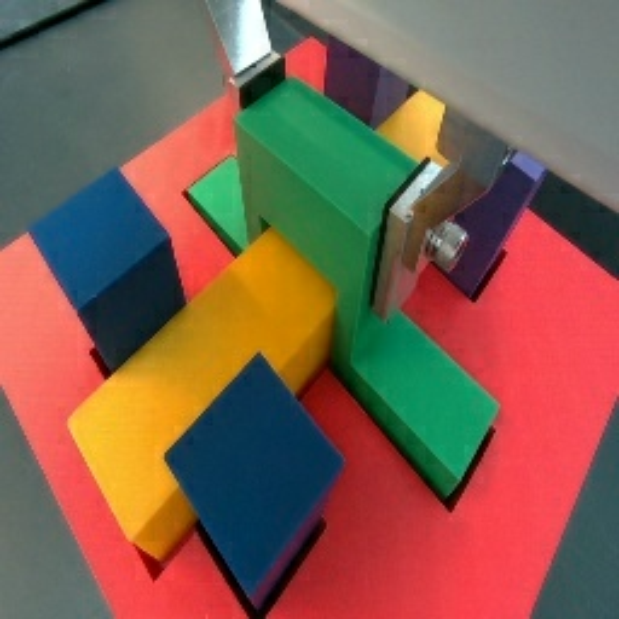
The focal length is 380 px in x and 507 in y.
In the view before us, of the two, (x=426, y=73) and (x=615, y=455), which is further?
(x=615, y=455)

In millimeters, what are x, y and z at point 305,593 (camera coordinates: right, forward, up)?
(1, 124, -71)

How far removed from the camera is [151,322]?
5.01 inches

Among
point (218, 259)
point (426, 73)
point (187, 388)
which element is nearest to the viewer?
point (426, 73)

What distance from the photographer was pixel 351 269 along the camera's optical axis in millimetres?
121

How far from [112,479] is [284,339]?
2.32 inches

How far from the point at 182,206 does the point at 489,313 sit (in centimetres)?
15.3

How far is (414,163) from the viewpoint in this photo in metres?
0.12

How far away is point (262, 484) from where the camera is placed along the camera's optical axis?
0.278 ft

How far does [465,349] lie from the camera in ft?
0.55

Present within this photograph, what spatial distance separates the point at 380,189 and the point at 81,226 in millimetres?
90

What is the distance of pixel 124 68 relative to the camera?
0.32 meters

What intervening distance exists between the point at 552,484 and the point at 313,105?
0.14 m

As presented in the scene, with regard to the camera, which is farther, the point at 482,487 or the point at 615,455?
the point at 615,455

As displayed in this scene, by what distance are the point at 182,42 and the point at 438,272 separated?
28.5 centimetres

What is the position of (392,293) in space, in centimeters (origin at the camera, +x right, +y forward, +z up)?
(3.0, 12.4, 0.4)

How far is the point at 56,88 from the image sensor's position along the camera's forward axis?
11.78 inches

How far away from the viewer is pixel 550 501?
141 millimetres

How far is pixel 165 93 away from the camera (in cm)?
30.5

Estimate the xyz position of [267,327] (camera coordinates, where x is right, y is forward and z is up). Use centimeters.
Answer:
(-1.2, 12.6, -0.5)

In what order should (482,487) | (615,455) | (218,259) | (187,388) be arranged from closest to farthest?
(187,388) → (482,487) → (218,259) → (615,455)

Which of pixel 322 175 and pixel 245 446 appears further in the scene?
pixel 322 175

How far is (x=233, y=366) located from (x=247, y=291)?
2.2 centimetres
